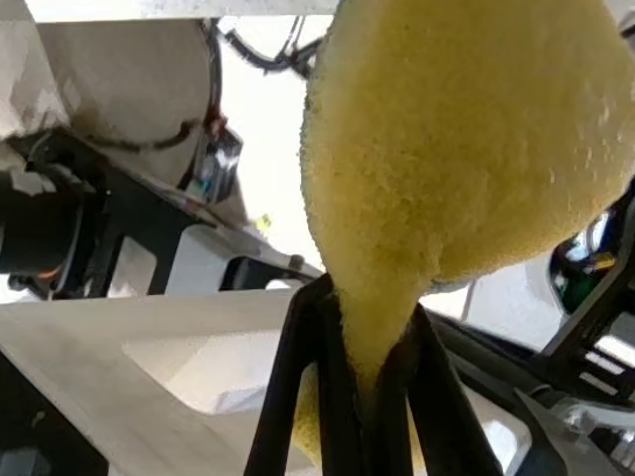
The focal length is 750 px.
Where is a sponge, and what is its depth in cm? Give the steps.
Position in the image: (480, 106)
Endpoints: (332, 28), (531, 257)
Span in the image = √((531 - 332)² + (257 - 28)²) = 303 px
Actual span ≈ 4.4 cm
Distance from the camera = focal length × actual span / span in the image = 750 × 4.4 / 303 = 10.9 cm
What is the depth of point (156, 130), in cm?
203.9
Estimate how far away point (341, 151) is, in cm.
10.6
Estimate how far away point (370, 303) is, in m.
0.105
